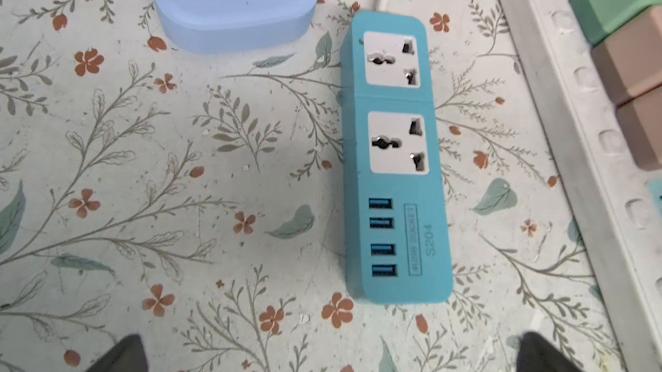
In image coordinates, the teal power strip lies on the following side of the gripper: right.
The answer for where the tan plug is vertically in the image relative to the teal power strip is up.
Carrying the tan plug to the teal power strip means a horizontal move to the left in the frame.
